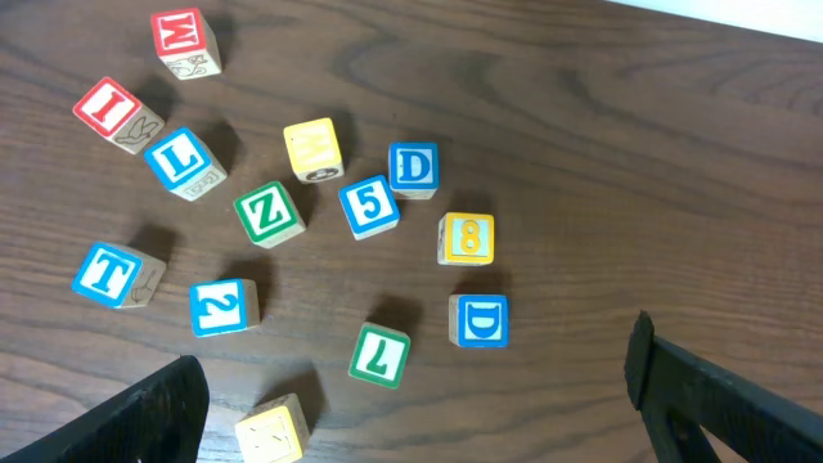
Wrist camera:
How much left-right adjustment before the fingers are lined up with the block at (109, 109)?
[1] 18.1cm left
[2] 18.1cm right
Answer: 1
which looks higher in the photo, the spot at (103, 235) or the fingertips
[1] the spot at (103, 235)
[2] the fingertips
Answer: 1
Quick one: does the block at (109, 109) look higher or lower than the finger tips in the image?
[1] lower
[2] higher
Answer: 2
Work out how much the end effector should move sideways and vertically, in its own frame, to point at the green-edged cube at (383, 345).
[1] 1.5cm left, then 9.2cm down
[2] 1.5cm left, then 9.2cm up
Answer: 1
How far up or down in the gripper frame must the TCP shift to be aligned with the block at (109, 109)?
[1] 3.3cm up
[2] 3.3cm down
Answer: 1
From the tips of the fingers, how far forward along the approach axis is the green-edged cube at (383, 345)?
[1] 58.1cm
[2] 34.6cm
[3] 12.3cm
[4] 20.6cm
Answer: 3
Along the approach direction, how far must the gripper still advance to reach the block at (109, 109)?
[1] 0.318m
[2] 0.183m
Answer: 2
